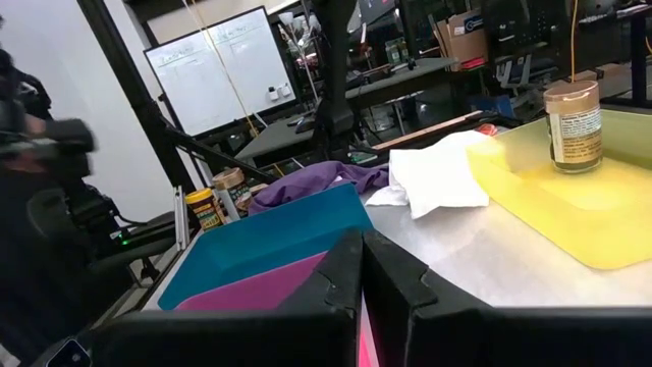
### Assuming the yellow tray at 609,230 stays put, should the tan-lidded jar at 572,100 be carried down or up in the picture to reach it?
Down.

### To withdraw sideways from the tan-lidded jar, should the gripper move to the left or to the right?
Left.

### Destination is the tan-lidded jar. Moving the yellow tray at 609,230 there: closer to the camera or farther from the camera?
Farther.

